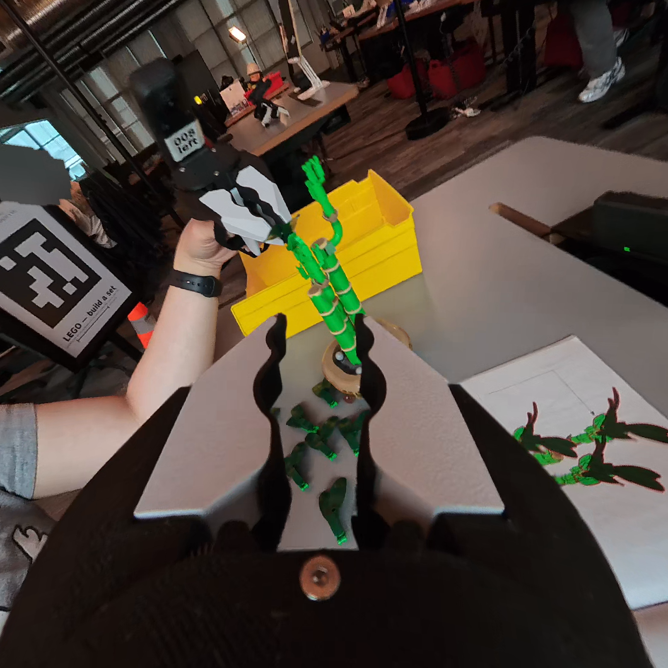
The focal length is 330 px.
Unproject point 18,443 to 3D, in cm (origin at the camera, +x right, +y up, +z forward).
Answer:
(-33.9, -11.7, 34.4)

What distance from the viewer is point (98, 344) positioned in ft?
2.29

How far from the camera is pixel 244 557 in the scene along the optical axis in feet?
0.17

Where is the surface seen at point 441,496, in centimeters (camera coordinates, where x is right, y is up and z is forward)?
(2.1, -3.2, 6.5)

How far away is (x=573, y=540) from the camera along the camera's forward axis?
0.06 meters

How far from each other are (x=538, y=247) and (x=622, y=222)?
89 mm

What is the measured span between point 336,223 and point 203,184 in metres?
0.15

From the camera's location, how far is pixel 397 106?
396.1 centimetres

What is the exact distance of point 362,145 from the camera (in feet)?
11.74

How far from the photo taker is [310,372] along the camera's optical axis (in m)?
0.46

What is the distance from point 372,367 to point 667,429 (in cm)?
28.3

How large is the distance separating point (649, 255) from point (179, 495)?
18.34 inches

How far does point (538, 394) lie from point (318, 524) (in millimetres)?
236

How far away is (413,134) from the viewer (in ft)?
9.64

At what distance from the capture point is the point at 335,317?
31.5 centimetres

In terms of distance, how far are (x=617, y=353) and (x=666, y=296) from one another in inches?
3.50

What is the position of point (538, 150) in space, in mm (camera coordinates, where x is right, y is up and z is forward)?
(351, 315, 597)

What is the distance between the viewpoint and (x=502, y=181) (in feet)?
1.91
